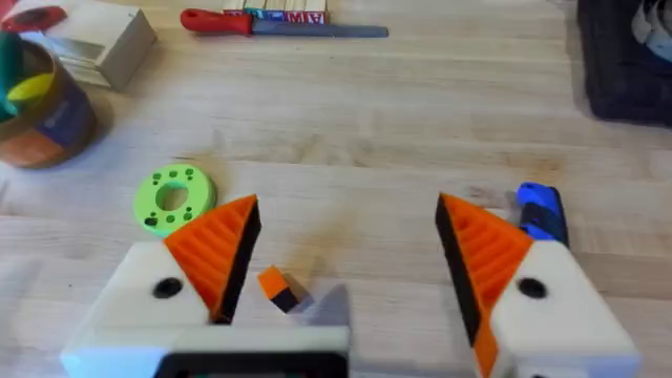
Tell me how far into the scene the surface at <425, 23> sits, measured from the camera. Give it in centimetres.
I'd say 58.3 cm.

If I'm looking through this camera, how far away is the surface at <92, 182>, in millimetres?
About 476 mm from the camera.

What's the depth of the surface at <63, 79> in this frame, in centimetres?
That's 43.9 cm.

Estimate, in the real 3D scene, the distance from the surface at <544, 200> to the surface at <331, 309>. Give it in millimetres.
The distance is about 253 mm.

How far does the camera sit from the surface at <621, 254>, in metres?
0.416 m, roughly.

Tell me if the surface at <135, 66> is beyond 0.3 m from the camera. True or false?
true

